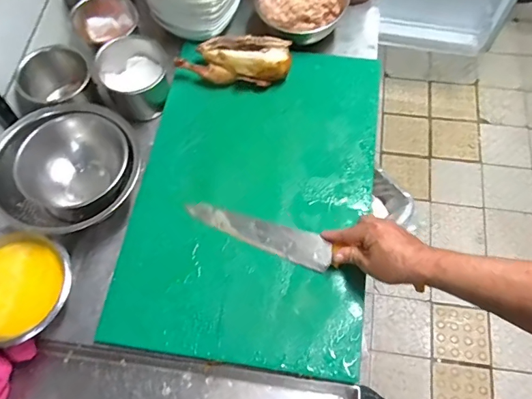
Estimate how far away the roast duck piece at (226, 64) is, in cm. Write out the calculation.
Edges: (175, 58), (291, 63)
Actual span ~ 20.9 cm
Apparent span = sqrt((291 - 175)**2 + (63 - 58)**2) = 116 px
Focal length ~ 410 px
Distance = focal length * actual span / apparent span = 410 * 20.9 / 116 = 73.9 cm
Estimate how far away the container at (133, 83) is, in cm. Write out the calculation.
Edges: (133, 34), (133, 121)
Actual span ~ 15.5 cm
Apparent span = 121 - 34 = 87 px
Distance = focal length * actual span / apparent span = 410 * 15.5 / 87 = 73.0 cm
